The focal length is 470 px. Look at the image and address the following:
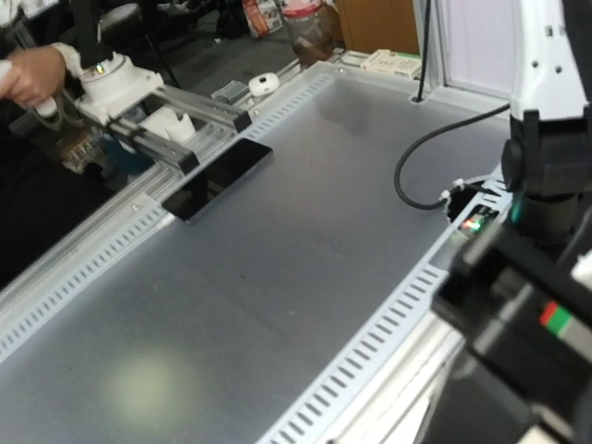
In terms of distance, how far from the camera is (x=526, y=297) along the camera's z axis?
0.10 m

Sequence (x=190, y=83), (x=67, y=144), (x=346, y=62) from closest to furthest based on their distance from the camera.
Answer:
(x=346, y=62)
(x=67, y=144)
(x=190, y=83)

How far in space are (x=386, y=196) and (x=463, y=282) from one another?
1.446ft

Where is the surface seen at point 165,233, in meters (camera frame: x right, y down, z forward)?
(-0.166, 0.015, 0.608)

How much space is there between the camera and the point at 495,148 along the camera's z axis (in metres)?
0.55

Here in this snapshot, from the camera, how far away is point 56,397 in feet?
1.53

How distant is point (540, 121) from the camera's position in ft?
1.10

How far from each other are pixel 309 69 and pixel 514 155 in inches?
21.14

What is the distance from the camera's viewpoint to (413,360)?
0.39m

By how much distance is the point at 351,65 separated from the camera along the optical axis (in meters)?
0.79

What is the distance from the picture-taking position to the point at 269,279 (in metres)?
0.50

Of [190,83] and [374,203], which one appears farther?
[190,83]

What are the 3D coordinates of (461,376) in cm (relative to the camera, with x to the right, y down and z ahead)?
(3.6, 3.2, 9.3)

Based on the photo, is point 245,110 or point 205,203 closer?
point 205,203

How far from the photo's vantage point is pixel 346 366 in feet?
1.34

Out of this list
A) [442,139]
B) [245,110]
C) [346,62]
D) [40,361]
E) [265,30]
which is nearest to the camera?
[40,361]

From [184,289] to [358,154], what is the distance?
28.0cm

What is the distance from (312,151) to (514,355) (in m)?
0.57

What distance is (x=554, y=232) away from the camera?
40.6 centimetres

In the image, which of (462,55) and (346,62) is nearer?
(462,55)

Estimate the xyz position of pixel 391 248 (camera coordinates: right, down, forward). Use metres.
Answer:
(0.105, 0.027, 0.488)

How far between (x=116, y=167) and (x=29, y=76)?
1650 millimetres

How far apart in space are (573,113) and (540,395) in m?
0.31
